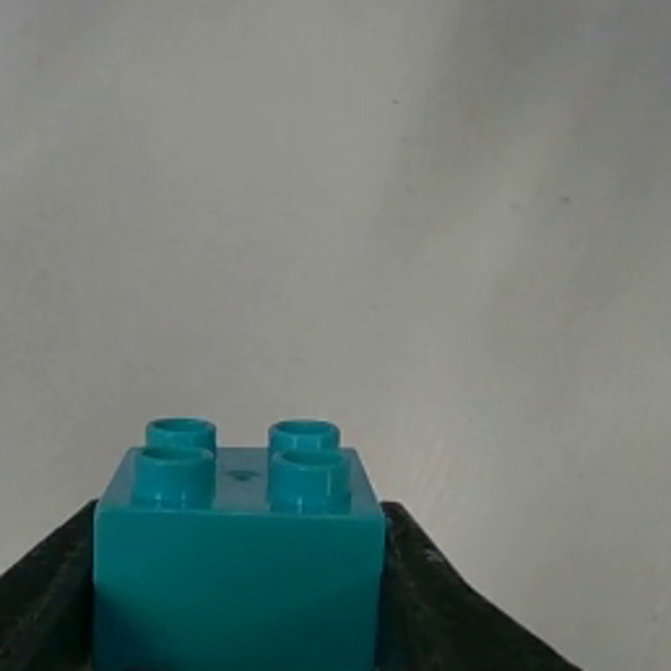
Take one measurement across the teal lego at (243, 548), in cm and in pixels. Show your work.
Physical size: about 3.1 cm
Edges: (94, 545), (382, 551)
Size in pixels = sqrt((382 - 94)^2 + (551 - 545)^2) = 288 px
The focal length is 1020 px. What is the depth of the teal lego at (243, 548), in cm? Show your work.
Depth = focal length * physical size / size in pixels = 1020 * 3.1 / 288 = 11.0 cm
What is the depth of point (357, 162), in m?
0.350
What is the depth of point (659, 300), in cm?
32.6
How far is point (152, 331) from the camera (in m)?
0.336
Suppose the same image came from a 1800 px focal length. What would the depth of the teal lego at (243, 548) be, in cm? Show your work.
Depth = focal length * physical size / size in pixels = 1800 * 3.1 / 288 = 19.4 cm
